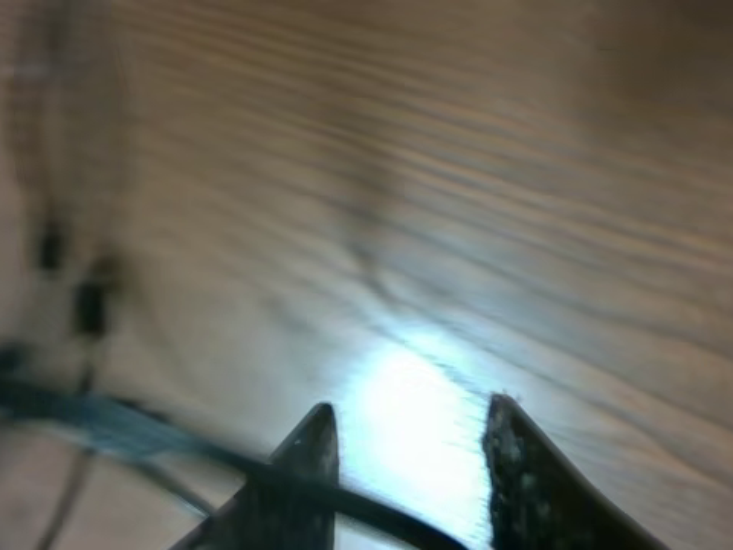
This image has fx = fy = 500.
### The point at column 271, row 422 is how far from the point at column 147, row 74? Use metres.
0.176 m

### How far away does the point at column 147, row 74 sit from the point where this was shot? Use metres.
0.231 m

### Would you say the point at column 184, row 132 is behind the point at column 513, row 295, depth-wise, from the camera's view? (yes/no)
yes

